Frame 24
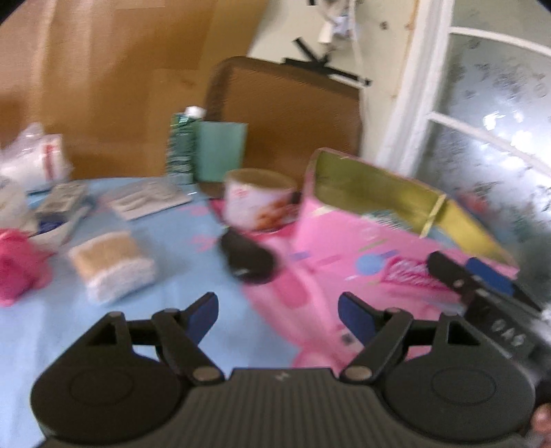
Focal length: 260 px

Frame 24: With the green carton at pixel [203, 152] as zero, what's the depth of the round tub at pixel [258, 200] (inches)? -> -4.2
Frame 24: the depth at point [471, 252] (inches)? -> 13.8
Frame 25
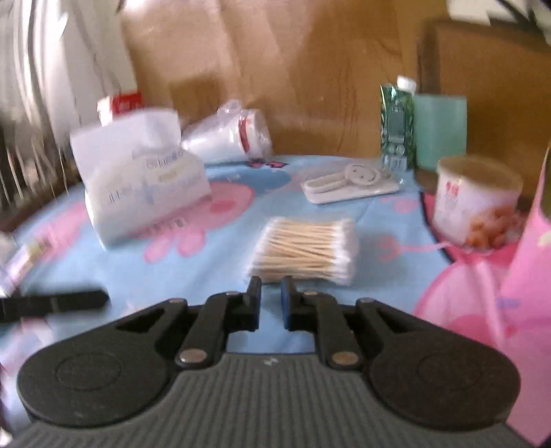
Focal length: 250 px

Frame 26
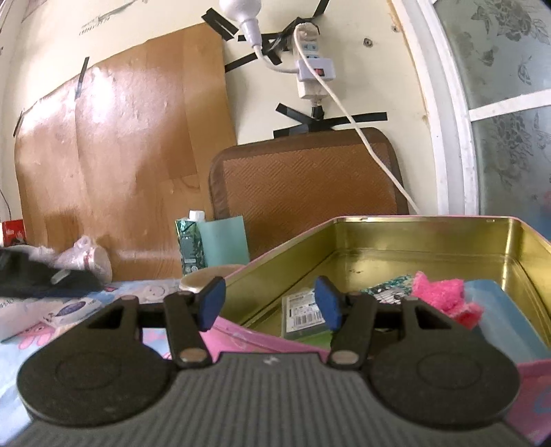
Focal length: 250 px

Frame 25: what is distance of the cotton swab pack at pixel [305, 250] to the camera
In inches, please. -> 6.3
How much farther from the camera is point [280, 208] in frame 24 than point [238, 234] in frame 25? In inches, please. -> 2.5
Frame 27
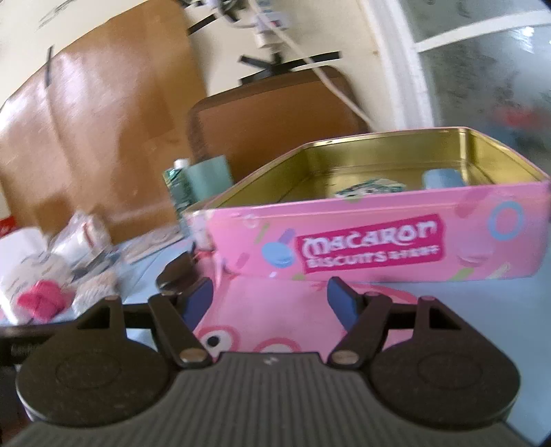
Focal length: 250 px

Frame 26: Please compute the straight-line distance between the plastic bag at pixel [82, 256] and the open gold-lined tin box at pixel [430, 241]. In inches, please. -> 24.8
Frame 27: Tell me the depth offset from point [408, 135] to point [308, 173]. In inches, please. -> 3.8
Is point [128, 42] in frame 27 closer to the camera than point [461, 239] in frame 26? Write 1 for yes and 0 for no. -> 0
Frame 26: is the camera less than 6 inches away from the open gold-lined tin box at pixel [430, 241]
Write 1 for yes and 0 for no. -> 0
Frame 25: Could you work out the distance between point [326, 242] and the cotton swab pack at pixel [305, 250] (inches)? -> 0.6
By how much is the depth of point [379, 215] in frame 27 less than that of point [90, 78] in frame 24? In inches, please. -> 5.5
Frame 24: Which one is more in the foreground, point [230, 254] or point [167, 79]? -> point [230, 254]
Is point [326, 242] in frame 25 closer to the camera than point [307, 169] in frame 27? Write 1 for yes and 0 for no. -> 1
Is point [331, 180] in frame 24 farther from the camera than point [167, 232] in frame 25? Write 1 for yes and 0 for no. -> 1
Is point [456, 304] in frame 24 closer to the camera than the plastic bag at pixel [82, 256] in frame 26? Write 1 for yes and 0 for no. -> 1
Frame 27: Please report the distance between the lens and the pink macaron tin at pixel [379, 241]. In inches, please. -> 6.3
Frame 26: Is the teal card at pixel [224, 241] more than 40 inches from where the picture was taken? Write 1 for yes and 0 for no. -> 0
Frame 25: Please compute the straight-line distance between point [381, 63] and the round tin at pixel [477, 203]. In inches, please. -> 11.7
